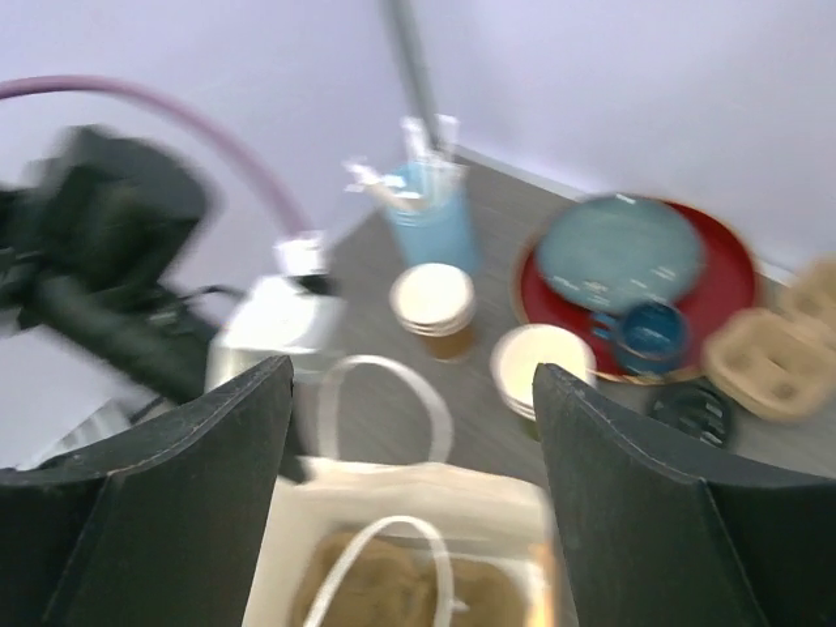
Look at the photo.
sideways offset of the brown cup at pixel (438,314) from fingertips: Right by 2.2 cm.
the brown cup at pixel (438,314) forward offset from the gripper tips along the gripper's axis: 29.6 cm.
